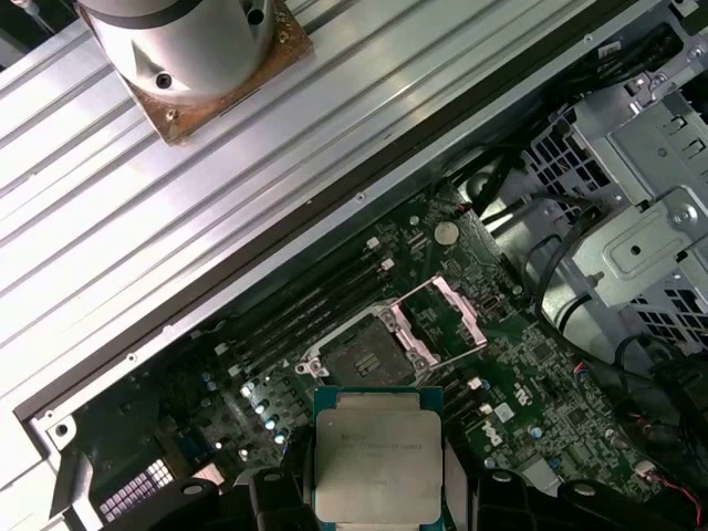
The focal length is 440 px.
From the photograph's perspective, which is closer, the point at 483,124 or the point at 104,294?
the point at 483,124

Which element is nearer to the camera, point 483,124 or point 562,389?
point 483,124

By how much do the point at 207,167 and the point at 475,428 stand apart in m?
0.321

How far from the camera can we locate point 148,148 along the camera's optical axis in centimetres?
39.8

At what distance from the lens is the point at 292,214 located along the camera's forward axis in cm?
21.6

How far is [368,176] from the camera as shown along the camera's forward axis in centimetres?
21.5

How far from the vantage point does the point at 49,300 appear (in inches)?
15.55

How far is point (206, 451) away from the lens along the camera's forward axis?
35.3 centimetres

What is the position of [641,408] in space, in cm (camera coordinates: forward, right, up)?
(34.6, 23.1, -11.1)

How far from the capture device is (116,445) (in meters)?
0.263

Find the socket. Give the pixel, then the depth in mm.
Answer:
(364, 356), 357 mm

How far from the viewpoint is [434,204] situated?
0.364 metres

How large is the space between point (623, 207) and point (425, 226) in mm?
141

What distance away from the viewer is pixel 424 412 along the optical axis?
0.149 meters

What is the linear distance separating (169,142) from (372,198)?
257 millimetres

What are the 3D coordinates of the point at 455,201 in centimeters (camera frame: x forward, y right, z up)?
(36.3, 8.5, 5.6)

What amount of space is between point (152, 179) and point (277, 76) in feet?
0.482

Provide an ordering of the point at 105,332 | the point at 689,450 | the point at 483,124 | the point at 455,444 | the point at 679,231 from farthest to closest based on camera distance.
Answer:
the point at 105,332, the point at 689,450, the point at 679,231, the point at 483,124, the point at 455,444
